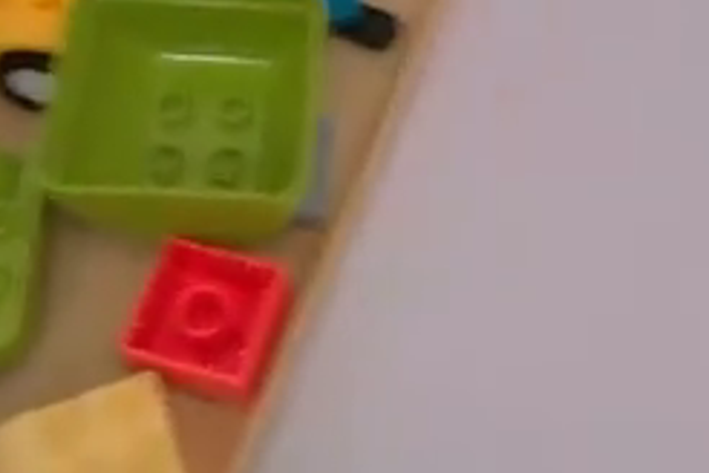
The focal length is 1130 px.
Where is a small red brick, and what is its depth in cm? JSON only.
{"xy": [211, 315], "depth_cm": 27.9}
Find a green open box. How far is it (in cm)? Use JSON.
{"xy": [194, 102], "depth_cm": 30.3}
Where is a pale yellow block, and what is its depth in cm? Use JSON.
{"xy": [82, 468], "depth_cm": 25.5}
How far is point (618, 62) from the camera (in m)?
0.345
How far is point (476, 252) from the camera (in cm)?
31.3
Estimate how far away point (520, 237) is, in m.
0.316
